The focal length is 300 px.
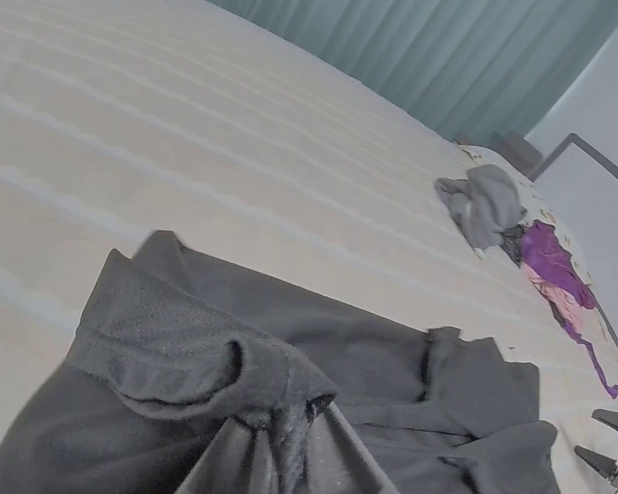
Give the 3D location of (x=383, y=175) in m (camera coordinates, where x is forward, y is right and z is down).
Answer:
(0.514, 0.130, -0.124)

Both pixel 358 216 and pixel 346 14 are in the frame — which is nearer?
pixel 358 216

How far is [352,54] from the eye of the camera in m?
1.361

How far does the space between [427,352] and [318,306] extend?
121 mm

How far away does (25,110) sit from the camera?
0.643ft

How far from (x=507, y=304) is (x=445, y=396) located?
1.028 ft

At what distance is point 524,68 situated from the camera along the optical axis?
1295 millimetres

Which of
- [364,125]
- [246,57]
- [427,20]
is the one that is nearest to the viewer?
[246,57]

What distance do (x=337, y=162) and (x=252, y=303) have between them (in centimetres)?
31.8

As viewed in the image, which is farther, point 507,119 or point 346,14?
point 507,119

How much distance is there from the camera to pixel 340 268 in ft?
0.953

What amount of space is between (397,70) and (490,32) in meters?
0.538

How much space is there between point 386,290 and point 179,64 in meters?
0.447

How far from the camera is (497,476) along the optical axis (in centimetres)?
19.0

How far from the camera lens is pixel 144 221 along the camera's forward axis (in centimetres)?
20.6

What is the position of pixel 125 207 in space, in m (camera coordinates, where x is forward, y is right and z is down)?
(0.204, -0.138, -0.029)

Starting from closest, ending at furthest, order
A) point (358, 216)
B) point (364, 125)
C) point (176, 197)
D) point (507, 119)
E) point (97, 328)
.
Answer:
point (97, 328) → point (176, 197) → point (358, 216) → point (364, 125) → point (507, 119)

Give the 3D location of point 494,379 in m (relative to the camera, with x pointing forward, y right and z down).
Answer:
(0.275, 0.194, 0.138)

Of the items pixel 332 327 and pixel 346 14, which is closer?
pixel 332 327

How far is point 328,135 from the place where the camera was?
50.2 cm

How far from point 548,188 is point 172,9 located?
5.604 feet

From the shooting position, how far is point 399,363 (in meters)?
0.238

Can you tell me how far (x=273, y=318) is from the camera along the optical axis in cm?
18.3
